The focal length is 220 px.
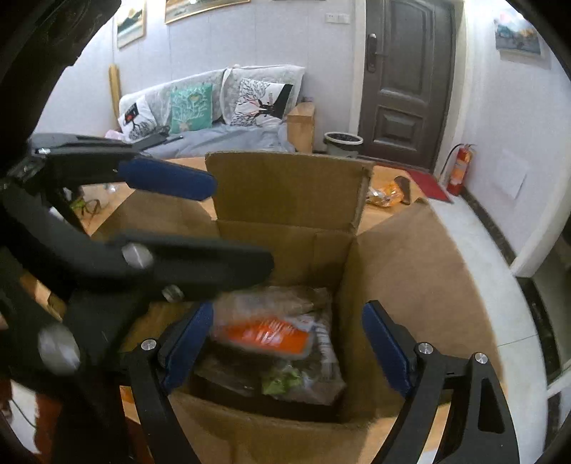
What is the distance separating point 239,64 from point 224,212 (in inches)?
69.48

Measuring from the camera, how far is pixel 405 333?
78 millimetres

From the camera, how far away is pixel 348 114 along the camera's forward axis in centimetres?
147.7

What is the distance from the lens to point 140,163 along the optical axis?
87 millimetres

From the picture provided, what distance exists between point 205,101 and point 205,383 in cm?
171.8

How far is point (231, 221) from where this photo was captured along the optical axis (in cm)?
20.1

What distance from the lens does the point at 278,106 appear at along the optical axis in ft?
4.27

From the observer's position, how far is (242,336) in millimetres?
162

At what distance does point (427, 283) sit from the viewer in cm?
10.6

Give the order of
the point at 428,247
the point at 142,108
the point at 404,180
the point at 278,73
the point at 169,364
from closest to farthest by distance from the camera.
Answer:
1. the point at 169,364
2. the point at 428,247
3. the point at 404,180
4. the point at 278,73
5. the point at 142,108

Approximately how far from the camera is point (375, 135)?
1.72 m

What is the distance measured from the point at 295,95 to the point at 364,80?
0.70 metres

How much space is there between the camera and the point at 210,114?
1.37m

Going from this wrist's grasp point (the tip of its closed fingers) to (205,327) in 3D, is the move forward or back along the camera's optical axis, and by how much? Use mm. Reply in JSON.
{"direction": "back", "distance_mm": 31}

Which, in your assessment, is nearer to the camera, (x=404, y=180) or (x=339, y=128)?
(x=404, y=180)

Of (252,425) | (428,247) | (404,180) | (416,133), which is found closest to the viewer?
(252,425)

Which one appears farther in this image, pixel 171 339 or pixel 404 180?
pixel 404 180

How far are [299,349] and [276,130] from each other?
133.0cm

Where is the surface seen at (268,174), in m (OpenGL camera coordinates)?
(-0.012, 0.053, -0.162)

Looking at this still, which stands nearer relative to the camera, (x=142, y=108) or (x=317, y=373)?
(x=317, y=373)

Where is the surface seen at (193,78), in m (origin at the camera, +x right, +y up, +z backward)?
(-0.714, 1.301, -1.262)

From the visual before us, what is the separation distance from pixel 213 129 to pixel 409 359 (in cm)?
162.6

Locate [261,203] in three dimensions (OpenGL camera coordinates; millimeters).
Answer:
(-19, 34, -182)

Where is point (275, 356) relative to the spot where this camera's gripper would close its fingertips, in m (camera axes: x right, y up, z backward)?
(-0.008, -0.053, -0.028)

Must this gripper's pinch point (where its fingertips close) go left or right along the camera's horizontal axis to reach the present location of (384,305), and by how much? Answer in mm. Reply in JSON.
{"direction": "right", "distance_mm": 61}

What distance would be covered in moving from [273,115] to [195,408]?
5.166ft

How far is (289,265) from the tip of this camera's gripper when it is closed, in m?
0.09
